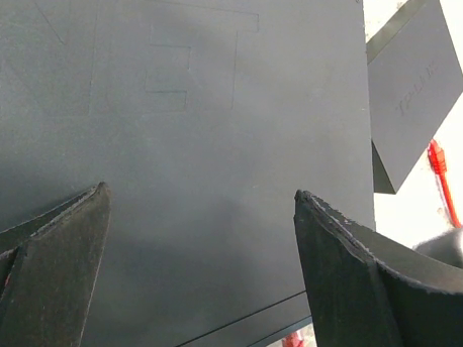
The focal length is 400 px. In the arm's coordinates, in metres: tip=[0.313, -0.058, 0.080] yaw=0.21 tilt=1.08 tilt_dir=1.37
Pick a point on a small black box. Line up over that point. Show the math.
Small black box: pixel (417, 82)
Spot straight below the gripper: (167, 193)
Gap right in the image ≈ 0.237 m
Gap up in the image ≈ 0.086 m
Image right, in the arm's axes = (cos(yaw), sin(yaw)) = (cos(0.21), sin(0.21)) = (0.978, 0.208)
Image up, in the arm's axes = (-sin(yaw), cos(yaw)) = (-0.208, 0.978)
Move = gap right × image right + gap up × image up = 0.237 × (0.978, 0.208) + 0.086 × (-0.208, 0.978) = (0.214, 0.133) m
Goal = tip + move = (0.313, -0.058) + (0.214, 0.133) = (0.527, 0.075) m
Distance to move = √(0.214² + 0.133²) = 0.252 m
Lined up before the move (within 0.02 m)? 0.252 ≥ 0.02, so no
